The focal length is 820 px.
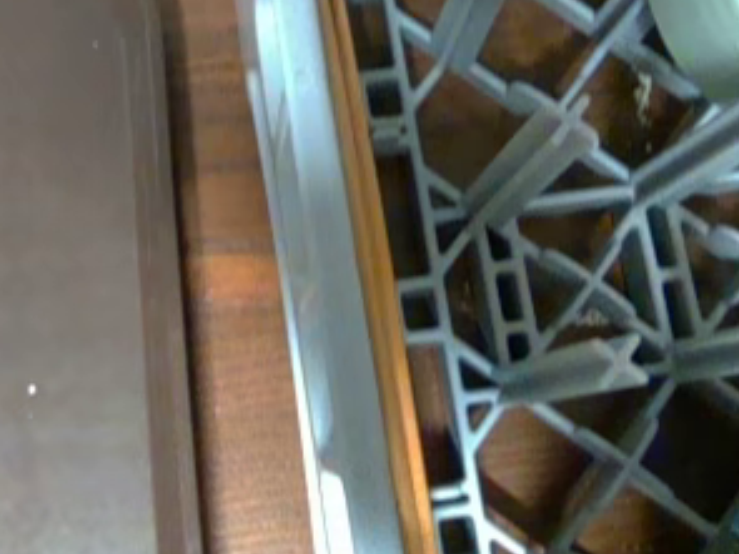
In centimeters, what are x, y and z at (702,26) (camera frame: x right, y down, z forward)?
(8.0, -6.0, 20.7)

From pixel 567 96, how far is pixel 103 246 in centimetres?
15.1

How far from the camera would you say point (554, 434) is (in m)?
0.257

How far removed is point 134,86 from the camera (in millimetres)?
265

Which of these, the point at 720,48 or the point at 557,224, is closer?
the point at 720,48

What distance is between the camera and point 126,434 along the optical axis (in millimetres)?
244

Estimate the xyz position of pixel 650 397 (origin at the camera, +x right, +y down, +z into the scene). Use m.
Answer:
(0.083, 0.036, 0.250)

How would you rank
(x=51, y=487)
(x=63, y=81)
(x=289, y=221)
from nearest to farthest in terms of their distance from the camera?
(x=289, y=221) → (x=51, y=487) → (x=63, y=81)

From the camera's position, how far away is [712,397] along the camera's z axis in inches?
9.89

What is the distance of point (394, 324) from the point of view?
0.169m

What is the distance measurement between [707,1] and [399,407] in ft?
0.403

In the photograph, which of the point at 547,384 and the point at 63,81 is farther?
the point at 63,81

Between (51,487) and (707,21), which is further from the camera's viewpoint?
(51,487)

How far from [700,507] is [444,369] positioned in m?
0.089

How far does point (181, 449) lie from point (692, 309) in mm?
158

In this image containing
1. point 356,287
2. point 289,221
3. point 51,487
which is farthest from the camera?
point 51,487

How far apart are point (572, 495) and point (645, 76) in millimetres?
140

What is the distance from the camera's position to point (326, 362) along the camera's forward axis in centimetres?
15.7

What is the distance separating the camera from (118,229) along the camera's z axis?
0.256 metres

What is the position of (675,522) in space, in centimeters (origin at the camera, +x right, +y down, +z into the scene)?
(9.1, 7.4, 25.1)

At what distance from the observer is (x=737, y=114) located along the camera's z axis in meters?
0.203

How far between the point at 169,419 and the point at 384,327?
109 mm

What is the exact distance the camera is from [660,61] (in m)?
0.267
